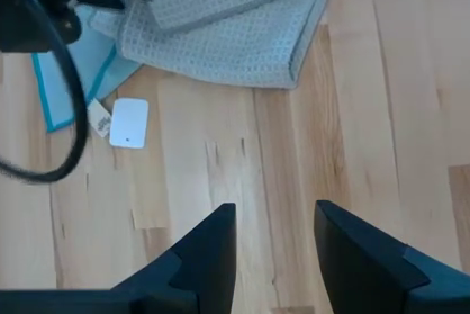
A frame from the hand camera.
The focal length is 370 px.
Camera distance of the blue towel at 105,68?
37.7 cm
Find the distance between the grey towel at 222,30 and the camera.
36.1 cm
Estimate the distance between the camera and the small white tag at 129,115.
37.2 cm
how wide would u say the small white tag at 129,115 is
3.8 cm
